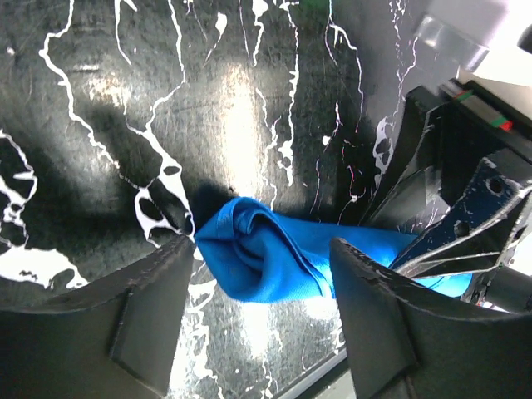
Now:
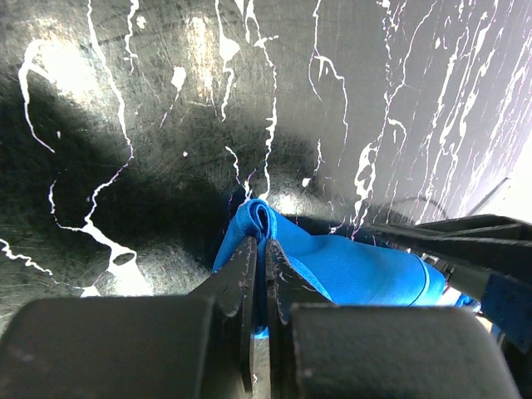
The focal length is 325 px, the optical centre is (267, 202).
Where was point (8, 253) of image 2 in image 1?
[91, 139]
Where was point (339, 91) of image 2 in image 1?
[353, 60]
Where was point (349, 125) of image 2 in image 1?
[364, 94]
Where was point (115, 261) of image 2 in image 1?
[164, 170]
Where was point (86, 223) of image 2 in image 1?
[146, 129]
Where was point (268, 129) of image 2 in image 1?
[291, 81]
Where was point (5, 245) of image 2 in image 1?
[90, 132]
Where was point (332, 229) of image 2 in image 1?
[353, 198]
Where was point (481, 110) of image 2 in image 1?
hidden
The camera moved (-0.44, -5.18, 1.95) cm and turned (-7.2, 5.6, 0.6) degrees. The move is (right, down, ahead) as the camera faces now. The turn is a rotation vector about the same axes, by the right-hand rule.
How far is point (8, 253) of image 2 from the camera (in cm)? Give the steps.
Same point in image 1: (91, 139)
Lens distortion: small
Without the rotation = (91, 139) rotated by (7.2, -5.6, -0.6) degrees = (39, 92)
Disparity in y = 92 - 253 = -161 px
Pixels from centre = 92 - 202 = -110 px
Depth = (focal length * move down - pixels from centre * move ahead) / disparity = (325 * (-5.18) - (-110) * 1.95) / (-161) = (-1683.5 - (-214.5)) / (-161) = -1469 / (-161) = 9.1 cm
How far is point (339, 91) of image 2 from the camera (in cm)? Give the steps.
Same point in image 1: (353, 60)
Lens distortion: small
Without the rotation = (353, 60) rotated by (7.2, -5.6, -0.6) degrees = (322, 11)
Disparity in y = 11 - 91 = -80 px
Pixels from centre = 11 - 202 = -191 px
Depth = (focal length * move down - pixels from centre * move ahead) / disparity = (325 * (-5.18) - (-191) * 1.95) / (-80) = (-1683.5 - (-372.45)) / (-80) = -1311.05 / (-80) = 16.4 cm
